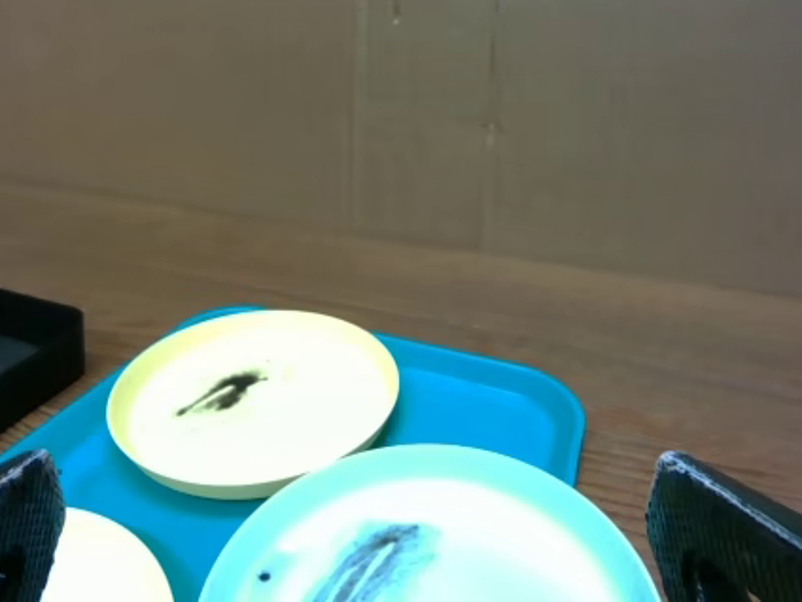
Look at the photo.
**Question:** How far do you have to raise or lower the gripper, in its own frame, to point straight at the blue plate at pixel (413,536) (cm)?
**Answer:** 17.3 centimeters down.

**Question:** Sideways, where's the blue plate compared to the fingertips (cm)?
**Answer:** 2.9 centimeters right.

**Question:** What's the approach-axis offset to the blue plate from the fingertips (cm)?
**Answer:** 14.2 centimeters.

